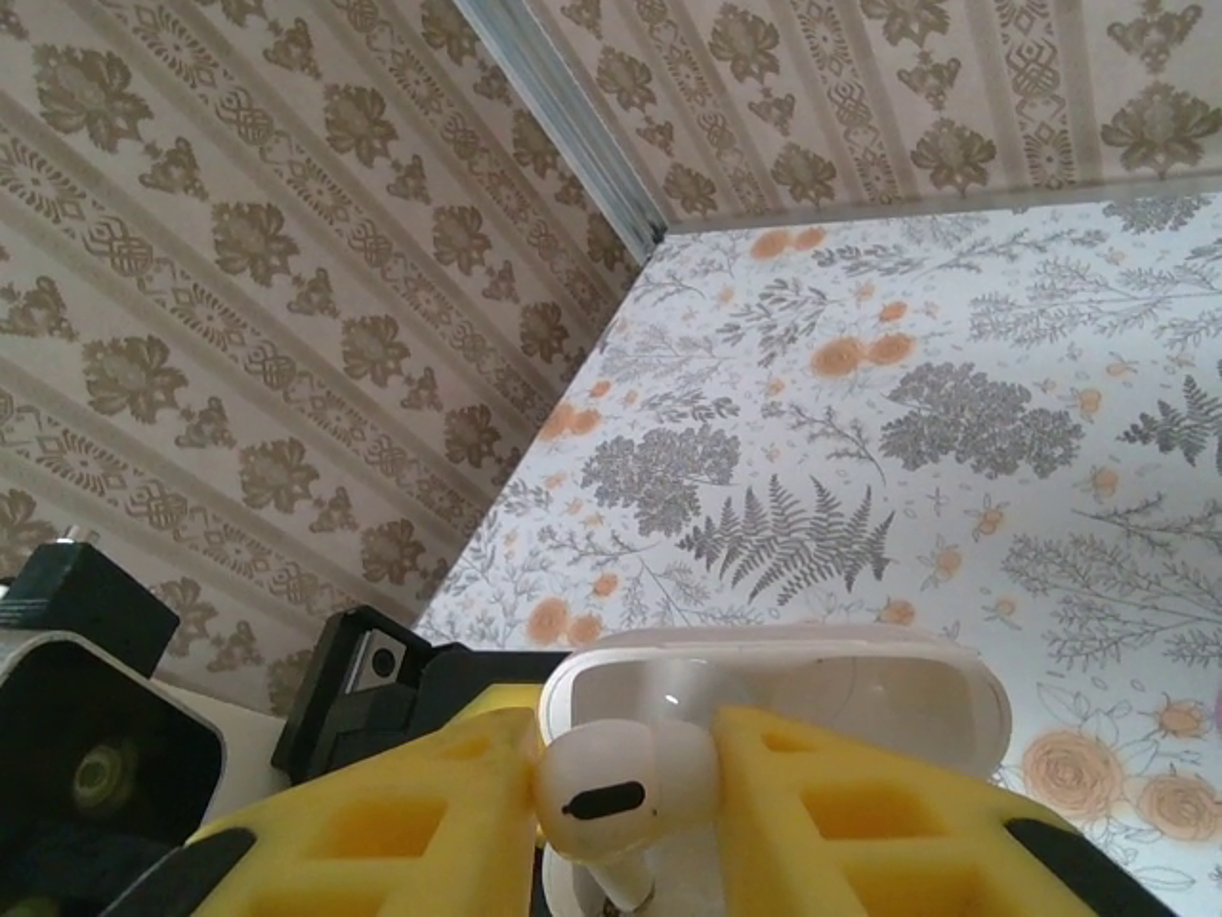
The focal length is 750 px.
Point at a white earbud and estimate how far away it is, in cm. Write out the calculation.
Location: (621, 784)
Edge pixels: (567, 856), (688, 723)
Apparent size = √((688 - 567)² + (856 - 723)²) = 180 px
Actual size ≈ 2.0 cm
Depth = focal length × actual size / apparent size = 750 × 2.0 / 180 = 8.3 cm
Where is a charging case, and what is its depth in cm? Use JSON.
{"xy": [902, 688], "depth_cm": 9.9}
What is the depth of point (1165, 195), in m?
0.50
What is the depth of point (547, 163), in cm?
78.8
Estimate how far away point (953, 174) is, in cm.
62.3
